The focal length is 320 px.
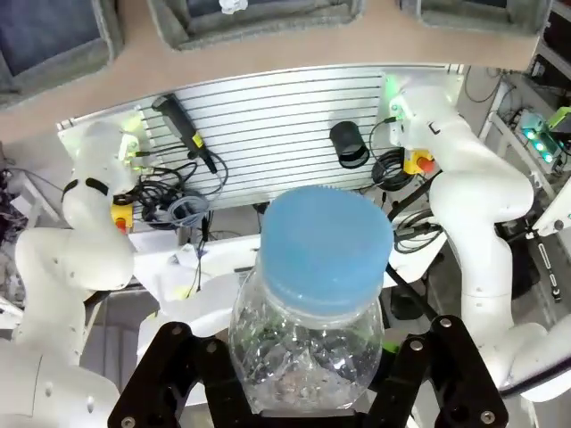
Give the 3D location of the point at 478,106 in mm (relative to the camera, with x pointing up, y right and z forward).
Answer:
(706, 1185, 1708)

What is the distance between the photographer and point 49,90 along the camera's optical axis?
14.64 inches

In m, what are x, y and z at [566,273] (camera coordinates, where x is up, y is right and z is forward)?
(-0.588, 3.007, 2.543)

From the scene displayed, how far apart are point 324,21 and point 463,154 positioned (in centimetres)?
38.9

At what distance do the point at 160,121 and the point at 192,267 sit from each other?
1.659 feet

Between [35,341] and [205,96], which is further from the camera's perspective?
[205,96]

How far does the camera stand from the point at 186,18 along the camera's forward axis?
40.0 cm

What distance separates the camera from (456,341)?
100 millimetres

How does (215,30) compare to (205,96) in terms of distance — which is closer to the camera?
(215,30)

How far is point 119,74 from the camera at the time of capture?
46.3cm

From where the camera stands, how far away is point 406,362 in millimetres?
96

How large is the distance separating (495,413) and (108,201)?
0.70 metres

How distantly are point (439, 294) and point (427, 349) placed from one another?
3122 mm

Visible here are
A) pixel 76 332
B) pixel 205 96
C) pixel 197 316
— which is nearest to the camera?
pixel 76 332

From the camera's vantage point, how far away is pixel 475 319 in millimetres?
532

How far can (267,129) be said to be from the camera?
79.9 cm

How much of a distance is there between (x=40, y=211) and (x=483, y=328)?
244.4cm

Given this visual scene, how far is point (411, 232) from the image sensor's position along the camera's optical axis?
1.05 meters

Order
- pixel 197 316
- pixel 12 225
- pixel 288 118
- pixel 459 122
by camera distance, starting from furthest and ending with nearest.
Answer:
pixel 12 225
pixel 197 316
pixel 288 118
pixel 459 122

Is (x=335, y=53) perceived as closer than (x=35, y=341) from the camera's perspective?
No

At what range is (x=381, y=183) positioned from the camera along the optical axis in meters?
0.99

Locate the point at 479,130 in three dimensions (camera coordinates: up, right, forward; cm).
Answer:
(59.9, 128.5, 187.8)

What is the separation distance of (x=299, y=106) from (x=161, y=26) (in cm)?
45.0
